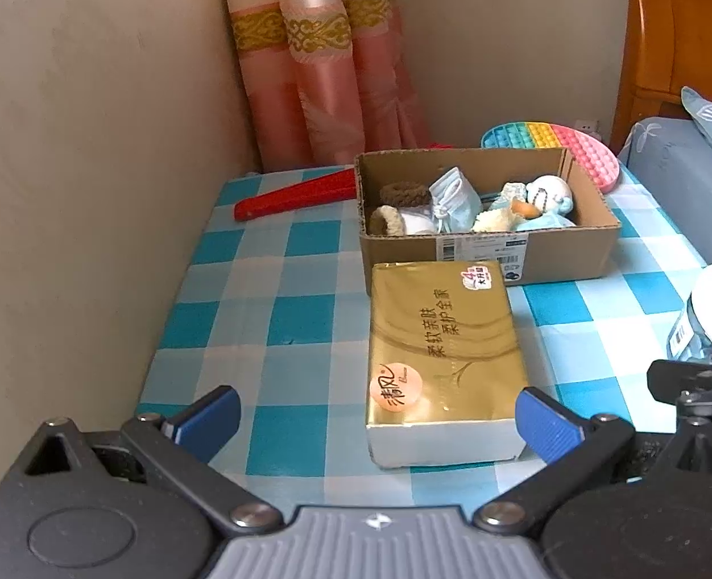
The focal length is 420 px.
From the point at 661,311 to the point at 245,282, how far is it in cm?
39.9

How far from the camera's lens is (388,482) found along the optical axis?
0.25 meters

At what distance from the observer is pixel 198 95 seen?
46.4 centimetres

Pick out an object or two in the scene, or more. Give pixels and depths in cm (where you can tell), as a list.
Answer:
- gold tissue pack (442, 352): 24.7 cm
- round rainbow pop-it mat (558, 139)
- brown hair tie (404, 191)
- wall (69, 193): 24.6 cm
- blue face mask (454, 195): 36.1 cm
- cardboard box (553, 249): 32.8 cm

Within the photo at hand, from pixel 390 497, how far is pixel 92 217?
292 mm

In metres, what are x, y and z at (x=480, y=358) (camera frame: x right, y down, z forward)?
(0.073, 0.041, 0.240)

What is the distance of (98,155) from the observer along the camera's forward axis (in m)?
0.28

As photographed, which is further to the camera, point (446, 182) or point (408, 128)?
point (408, 128)

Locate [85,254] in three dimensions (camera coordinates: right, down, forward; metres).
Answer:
(-0.201, -0.026, 0.267)

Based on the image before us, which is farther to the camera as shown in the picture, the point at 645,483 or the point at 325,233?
the point at 325,233

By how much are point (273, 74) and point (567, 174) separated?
0.45m

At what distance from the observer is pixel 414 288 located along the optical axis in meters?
0.29

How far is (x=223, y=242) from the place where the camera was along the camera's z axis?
1.508 ft

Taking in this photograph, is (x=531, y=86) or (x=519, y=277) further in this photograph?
(x=531, y=86)

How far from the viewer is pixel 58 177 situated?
23.3 cm

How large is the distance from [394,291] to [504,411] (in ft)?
0.37

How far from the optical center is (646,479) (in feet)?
0.19

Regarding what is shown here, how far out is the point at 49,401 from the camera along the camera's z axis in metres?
0.21
